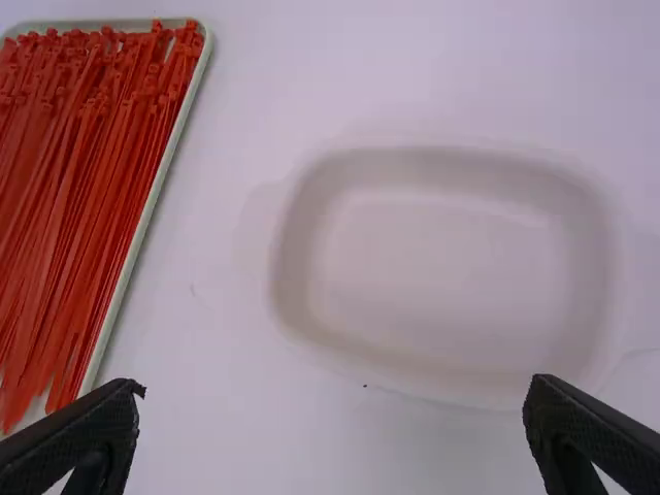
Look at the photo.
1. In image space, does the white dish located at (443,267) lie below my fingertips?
no
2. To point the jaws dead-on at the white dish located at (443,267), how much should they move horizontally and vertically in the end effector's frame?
right by 70 mm; down by 48 mm
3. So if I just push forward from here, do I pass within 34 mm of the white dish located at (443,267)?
no
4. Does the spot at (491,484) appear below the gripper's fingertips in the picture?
yes
